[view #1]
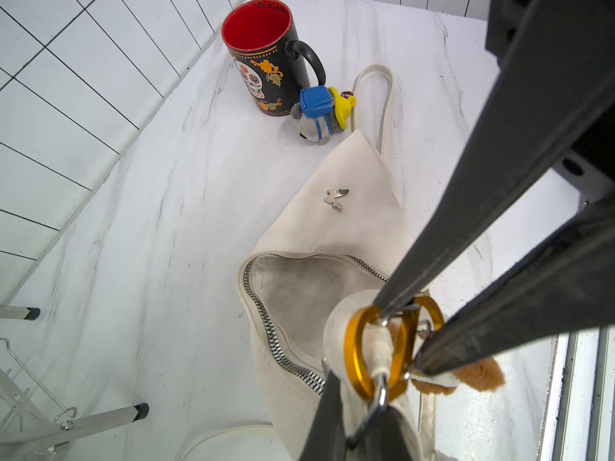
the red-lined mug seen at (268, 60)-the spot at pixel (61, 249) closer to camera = red-lined mug seen at (268, 60)
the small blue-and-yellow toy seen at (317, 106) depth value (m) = 0.357
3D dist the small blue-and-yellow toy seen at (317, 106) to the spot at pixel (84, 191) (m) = 0.396
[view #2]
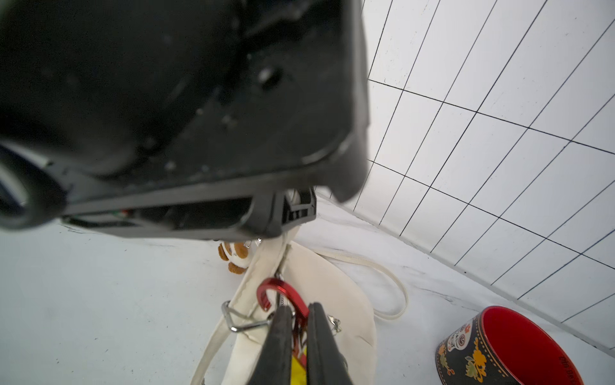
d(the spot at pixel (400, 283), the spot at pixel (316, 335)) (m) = 0.429
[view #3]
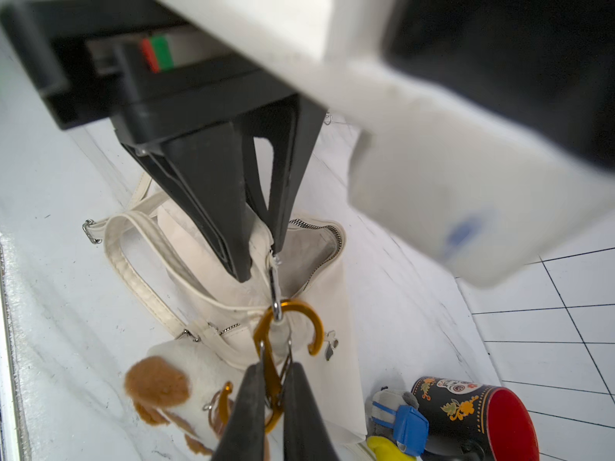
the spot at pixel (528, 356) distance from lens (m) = 0.547
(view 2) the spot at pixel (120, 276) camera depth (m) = 0.360
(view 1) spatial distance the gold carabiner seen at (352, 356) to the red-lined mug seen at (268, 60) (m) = 0.383
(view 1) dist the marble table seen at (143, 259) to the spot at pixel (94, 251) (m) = 0.080
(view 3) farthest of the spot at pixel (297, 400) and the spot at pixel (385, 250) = spot at pixel (385, 250)
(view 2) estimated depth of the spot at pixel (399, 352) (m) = 0.343
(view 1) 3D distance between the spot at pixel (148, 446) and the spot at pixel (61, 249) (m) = 0.295
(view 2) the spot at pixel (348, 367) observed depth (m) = 0.293
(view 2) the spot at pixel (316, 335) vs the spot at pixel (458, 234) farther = spot at pixel (458, 234)
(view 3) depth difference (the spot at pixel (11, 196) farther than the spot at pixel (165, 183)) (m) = 0.149
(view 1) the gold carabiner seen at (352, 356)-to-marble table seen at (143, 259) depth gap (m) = 0.324
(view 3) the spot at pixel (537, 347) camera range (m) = 0.536
